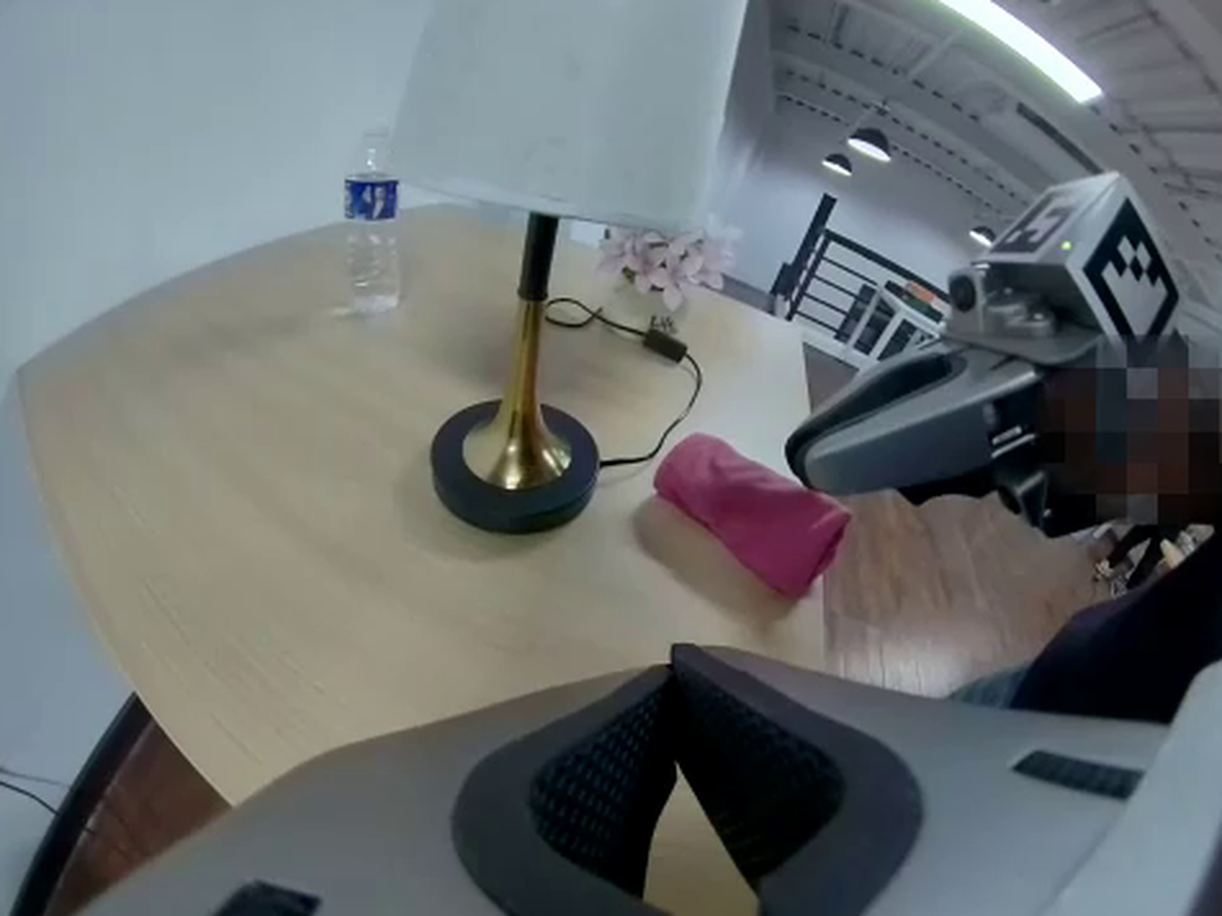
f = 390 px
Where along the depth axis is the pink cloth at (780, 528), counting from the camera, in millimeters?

283 mm

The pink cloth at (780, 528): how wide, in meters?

0.070 m

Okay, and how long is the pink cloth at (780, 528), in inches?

6.1 in

